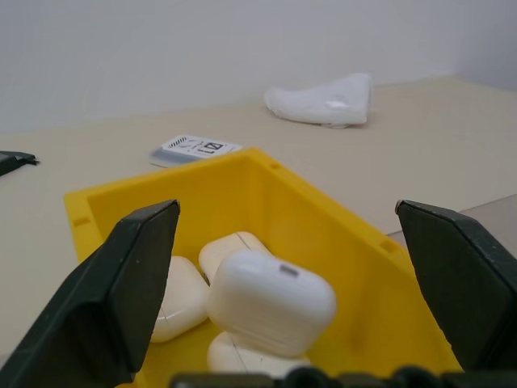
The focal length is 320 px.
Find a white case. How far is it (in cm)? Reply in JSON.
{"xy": [275, 306], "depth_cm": 13.1}
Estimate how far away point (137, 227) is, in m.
0.07
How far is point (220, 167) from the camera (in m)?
0.20
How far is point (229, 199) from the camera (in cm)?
20.7
